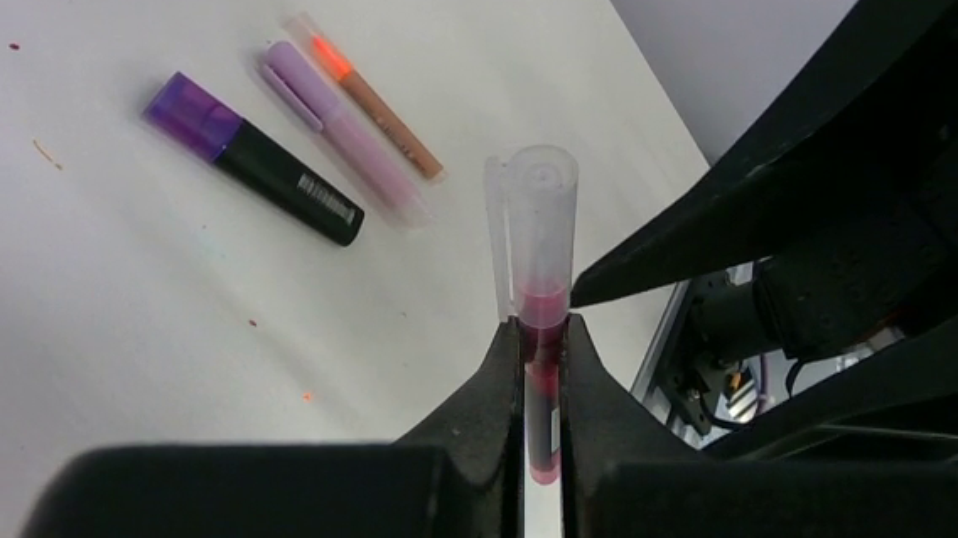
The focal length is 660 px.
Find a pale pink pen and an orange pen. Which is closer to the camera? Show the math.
Pale pink pen: pixel (287, 68), depth ≈ 32.5 cm
Orange pen: pixel (331, 59), depth ≈ 36.3 cm
Depths: 32.5 < 36.3
Closer to the camera: pale pink pen
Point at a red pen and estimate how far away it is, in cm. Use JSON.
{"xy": [533, 186], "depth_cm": 10.3}
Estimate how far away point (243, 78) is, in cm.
32.3
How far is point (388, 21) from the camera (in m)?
0.422
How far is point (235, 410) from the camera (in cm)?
26.5
